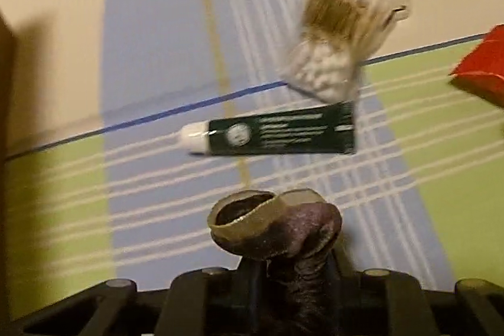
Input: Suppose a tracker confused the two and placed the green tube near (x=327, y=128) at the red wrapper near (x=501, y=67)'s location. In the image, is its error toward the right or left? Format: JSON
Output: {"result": "right"}
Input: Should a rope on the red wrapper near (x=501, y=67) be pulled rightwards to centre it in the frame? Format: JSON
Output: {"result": "no"}
